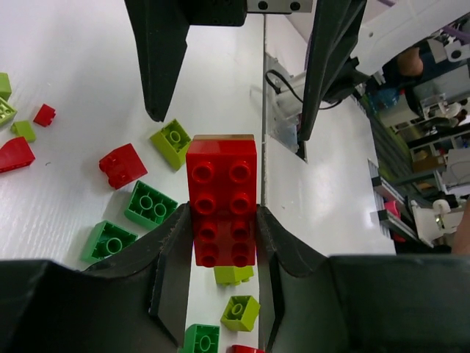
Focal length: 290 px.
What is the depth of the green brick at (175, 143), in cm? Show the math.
True size ~ 3.6 cm
Endpoints: (162, 154), (187, 135)
Size in the image = sqrt((187 - 162)**2 + (154 - 135)**2) = 31 px
Depth = focal length * true size / size in the image = 290 * 3.6 / 31 = 33.7 cm
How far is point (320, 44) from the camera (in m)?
0.128
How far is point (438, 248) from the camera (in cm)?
97.8
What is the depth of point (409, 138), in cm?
463.6
